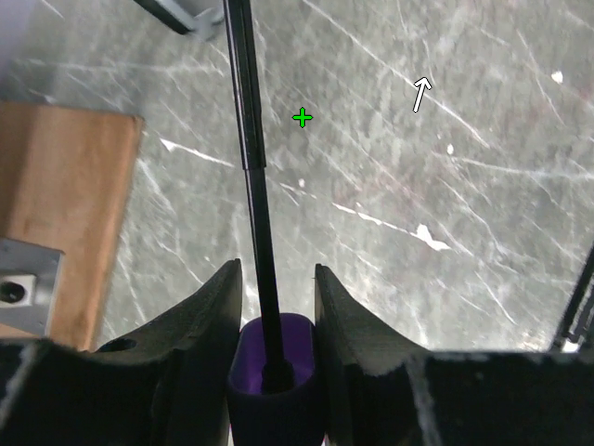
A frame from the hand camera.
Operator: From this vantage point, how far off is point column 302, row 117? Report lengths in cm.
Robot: Approx. 40.9 cm
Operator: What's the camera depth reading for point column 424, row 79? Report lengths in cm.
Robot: Approx. 37.7 cm
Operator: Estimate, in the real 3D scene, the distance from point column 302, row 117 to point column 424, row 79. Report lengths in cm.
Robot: Approx. 12.3 cm
